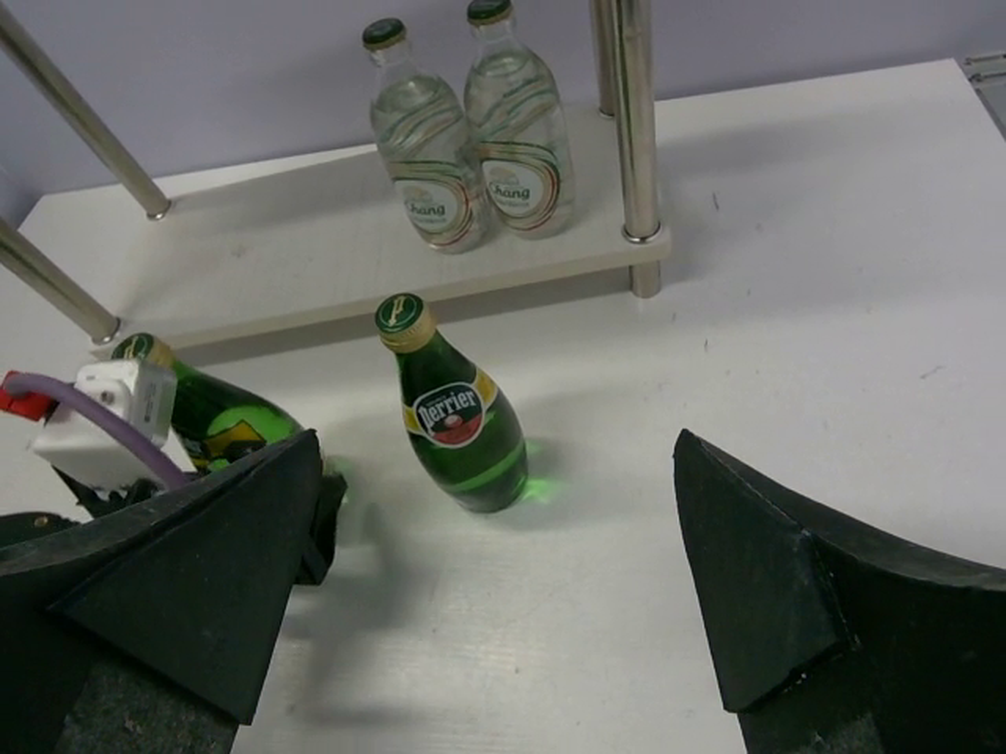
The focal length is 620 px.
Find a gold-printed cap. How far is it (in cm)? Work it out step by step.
Location: (406, 325)
Edges: (391, 296), (418, 349)
Apparent size = √((418 - 391)² + (349 - 296)²) = 59 px
True size ≈ 2.9 cm
Distance = focal length · true size / apparent size = 620 · 2.9 / 59 = 30.5 cm
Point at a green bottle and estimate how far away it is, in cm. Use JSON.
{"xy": [222, 423], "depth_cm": 36.6}
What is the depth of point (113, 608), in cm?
7.5
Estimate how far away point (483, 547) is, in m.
0.42
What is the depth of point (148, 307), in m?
0.54
